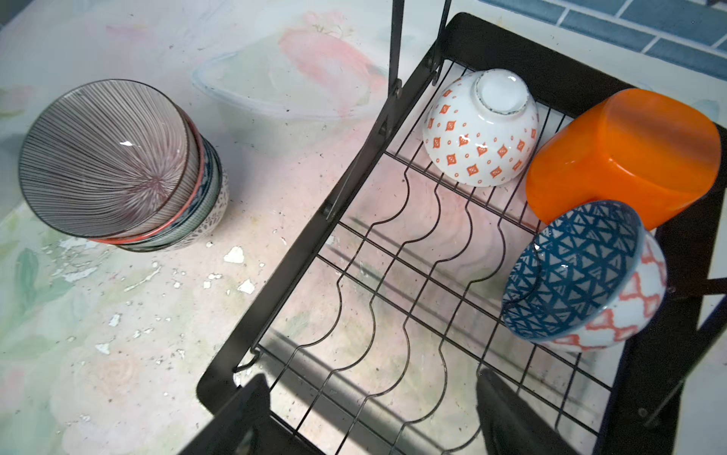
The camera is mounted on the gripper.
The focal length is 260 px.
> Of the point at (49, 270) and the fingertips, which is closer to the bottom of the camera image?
The fingertips are closer to the bottom edge than the point at (49, 270).
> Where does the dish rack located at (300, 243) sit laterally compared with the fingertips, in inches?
I'd say 2.1 inches left.
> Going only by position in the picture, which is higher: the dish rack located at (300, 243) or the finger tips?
In the picture, the dish rack located at (300, 243) appears higher than the finger tips.
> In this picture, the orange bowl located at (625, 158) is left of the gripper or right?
Right for the orange bowl located at (625, 158).
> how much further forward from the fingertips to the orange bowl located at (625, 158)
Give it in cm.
About 12.7 centimeters, forward only.
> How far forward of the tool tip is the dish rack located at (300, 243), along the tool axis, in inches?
Roughly 4.8 inches.
